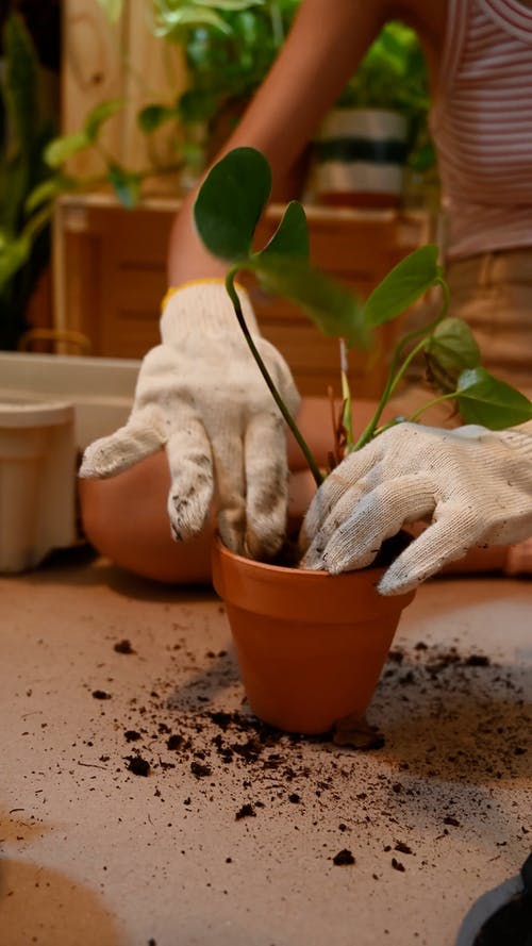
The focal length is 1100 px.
**Does the width of the white knit glove seen at (210, 422) exceed 88 mm?
a. Yes b. No**
a. Yes

**width check, the terracotta pot seen at (306, 637) vs 100 mm: is it wider
a. Yes b. No**
a. Yes

**how wide is the striped ceramic planter, more than 60 mm?
a. No b. Yes**
b. Yes

